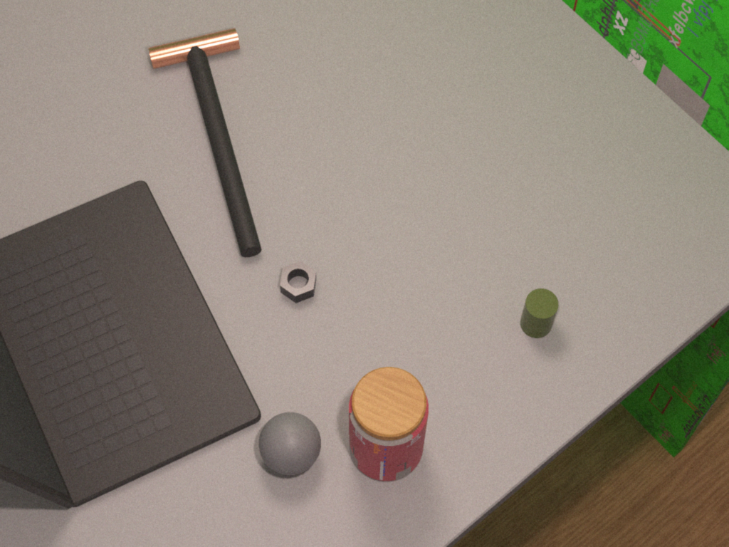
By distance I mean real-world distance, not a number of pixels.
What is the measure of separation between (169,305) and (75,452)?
0.643ft

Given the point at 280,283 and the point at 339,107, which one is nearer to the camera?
the point at 280,283

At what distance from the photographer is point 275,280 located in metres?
1.600

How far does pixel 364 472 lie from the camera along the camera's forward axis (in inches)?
58.67

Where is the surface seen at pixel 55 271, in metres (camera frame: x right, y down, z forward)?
(-0.353, -0.003, 1.588)

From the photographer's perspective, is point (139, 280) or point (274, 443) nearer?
point (274, 443)

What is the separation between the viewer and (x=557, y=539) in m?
2.323

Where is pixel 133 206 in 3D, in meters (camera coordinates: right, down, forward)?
(-0.271, -0.078, 1.626)

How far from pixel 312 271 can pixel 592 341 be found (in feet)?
1.075

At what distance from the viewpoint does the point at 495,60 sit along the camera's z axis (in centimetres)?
173.2

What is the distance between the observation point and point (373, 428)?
1371mm

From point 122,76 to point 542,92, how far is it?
0.520 m

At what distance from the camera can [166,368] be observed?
1.539m

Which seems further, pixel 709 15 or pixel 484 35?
pixel 484 35

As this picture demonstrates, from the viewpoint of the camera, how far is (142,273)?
5.213 feet

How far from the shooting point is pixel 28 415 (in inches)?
58.37

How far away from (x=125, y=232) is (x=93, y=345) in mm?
145
